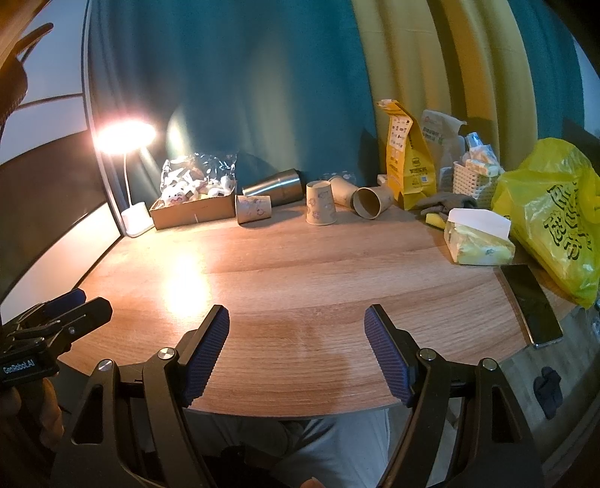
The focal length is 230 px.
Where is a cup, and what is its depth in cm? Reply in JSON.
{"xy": [319, 197], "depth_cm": 48.0}
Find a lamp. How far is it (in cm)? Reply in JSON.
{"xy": [122, 137], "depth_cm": 47.6}
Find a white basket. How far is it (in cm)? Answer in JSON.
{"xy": [480, 187], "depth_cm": 37.1}
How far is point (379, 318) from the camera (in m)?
0.100
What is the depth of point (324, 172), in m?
0.652
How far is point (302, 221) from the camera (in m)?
0.530
